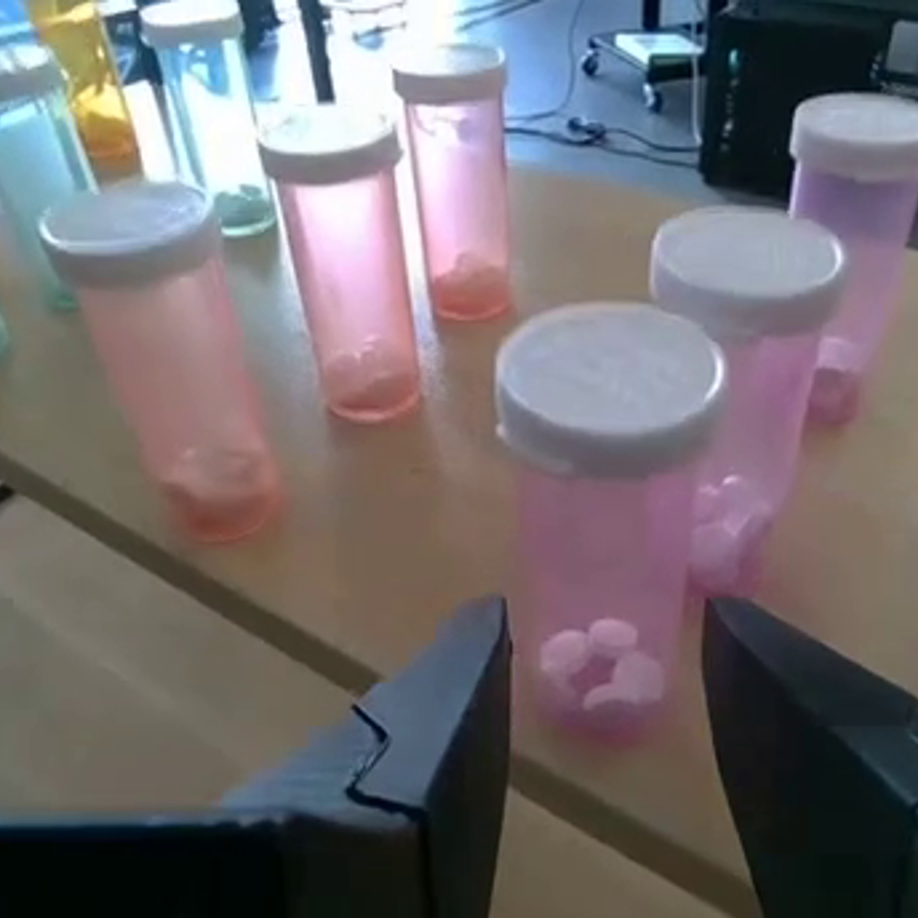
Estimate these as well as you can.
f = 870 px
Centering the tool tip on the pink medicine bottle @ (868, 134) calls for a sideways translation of 46 mm right.
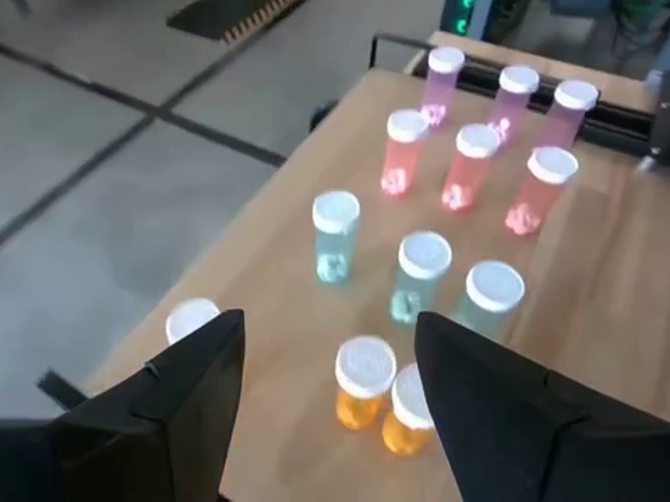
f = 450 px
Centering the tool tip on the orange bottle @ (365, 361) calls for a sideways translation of 19 mm right.
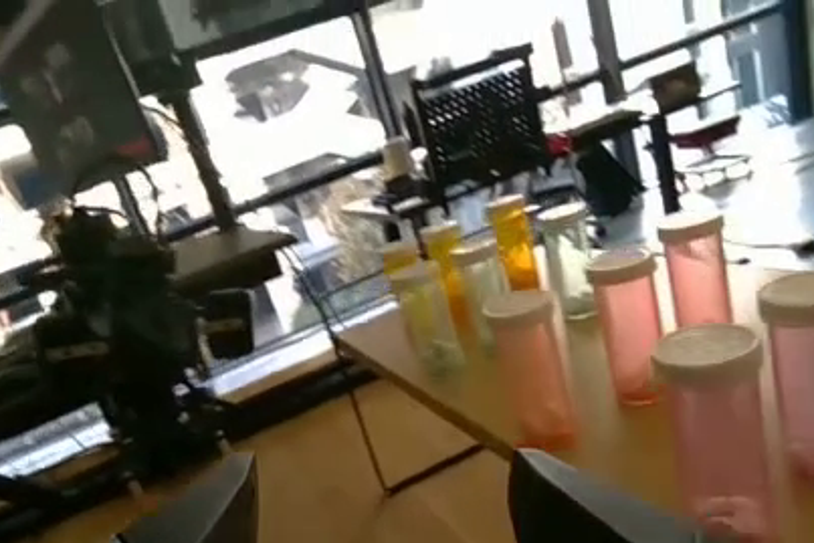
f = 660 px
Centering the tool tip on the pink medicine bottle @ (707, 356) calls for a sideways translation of 88 mm right.
